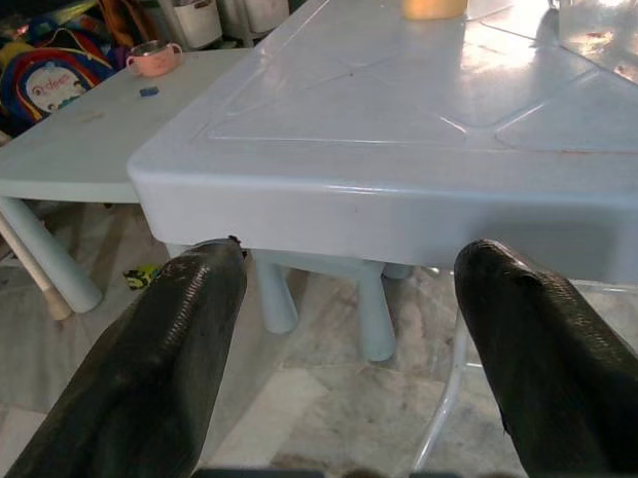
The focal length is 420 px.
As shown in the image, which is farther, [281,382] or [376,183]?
[281,382]

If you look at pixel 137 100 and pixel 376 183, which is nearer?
pixel 376 183

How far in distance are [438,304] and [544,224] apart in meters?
0.901

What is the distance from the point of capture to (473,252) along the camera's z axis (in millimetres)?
97

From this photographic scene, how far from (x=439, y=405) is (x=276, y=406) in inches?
13.34

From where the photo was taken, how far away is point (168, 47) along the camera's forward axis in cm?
114.8

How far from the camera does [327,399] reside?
34.72 inches

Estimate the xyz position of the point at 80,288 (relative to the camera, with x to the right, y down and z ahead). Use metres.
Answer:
(-0.615, 0.128, 1.096)

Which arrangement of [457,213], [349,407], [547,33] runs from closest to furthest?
[457,213], [547,33], [349,407]

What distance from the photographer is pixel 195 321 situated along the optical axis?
0.069 m

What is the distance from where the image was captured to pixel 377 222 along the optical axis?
0.569 feet

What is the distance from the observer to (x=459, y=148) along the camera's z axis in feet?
0.575

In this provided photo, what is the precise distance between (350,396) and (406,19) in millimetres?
739

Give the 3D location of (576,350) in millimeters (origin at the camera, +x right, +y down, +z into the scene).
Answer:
(37, 16, 61)

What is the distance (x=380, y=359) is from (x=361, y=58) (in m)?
0.741

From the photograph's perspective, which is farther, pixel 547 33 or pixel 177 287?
pixel 547 33

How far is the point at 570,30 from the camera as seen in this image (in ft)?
0.907

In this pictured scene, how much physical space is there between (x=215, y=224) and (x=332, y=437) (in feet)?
2.450

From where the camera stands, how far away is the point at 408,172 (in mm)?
166

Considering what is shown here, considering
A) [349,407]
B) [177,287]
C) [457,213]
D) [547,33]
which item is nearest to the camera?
[177,287]

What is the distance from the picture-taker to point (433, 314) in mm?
995

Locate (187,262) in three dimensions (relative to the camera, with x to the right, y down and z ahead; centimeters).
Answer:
(-2.5, 0.5, 8.1)

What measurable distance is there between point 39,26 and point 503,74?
149.9 cm
